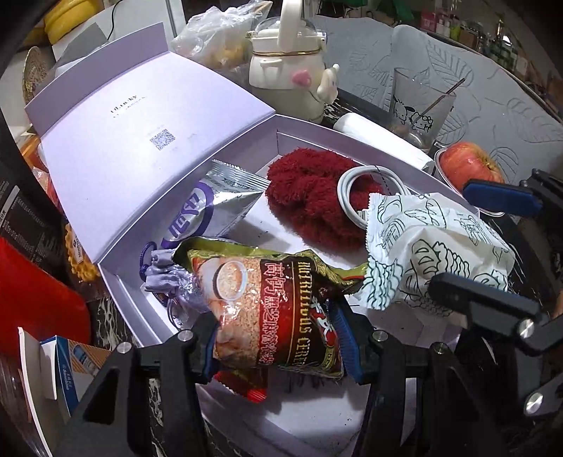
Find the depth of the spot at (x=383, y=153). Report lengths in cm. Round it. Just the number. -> 16
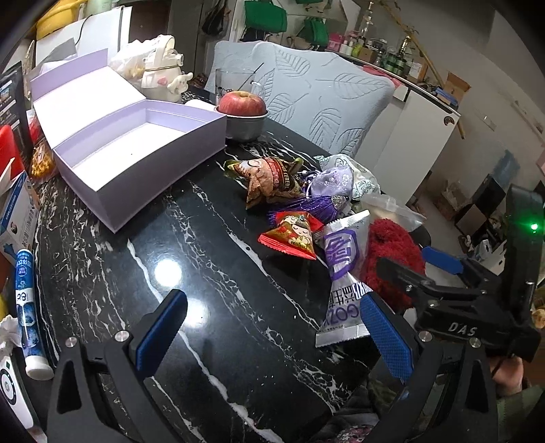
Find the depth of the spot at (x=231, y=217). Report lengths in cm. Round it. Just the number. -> 22
